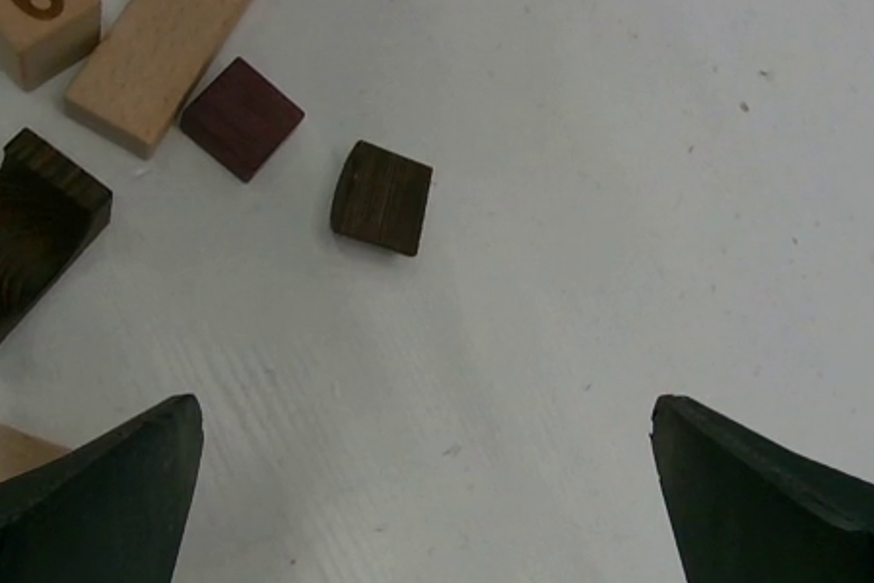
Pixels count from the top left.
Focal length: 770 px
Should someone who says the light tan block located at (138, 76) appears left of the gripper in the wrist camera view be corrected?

No.

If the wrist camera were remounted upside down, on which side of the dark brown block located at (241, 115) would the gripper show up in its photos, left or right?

Left.

